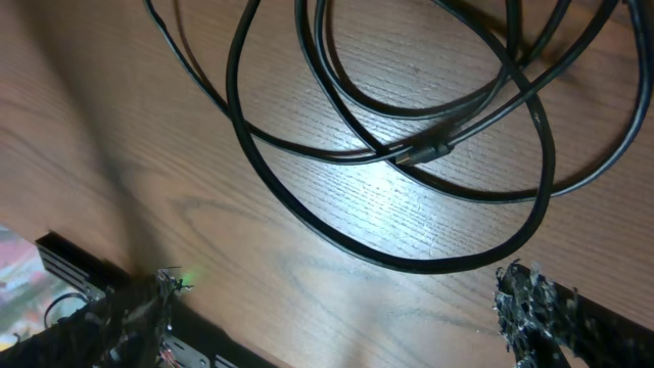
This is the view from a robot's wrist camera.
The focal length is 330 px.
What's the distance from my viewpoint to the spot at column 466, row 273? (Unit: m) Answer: About 0.220m
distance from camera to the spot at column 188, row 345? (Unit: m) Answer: About 0.376m
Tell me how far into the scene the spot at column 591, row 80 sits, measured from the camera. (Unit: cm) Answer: About 14.8cm
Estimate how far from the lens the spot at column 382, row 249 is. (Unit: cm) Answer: About 23.9cm
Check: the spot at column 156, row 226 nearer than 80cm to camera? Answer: Yep
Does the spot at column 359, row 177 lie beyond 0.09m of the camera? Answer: Yep
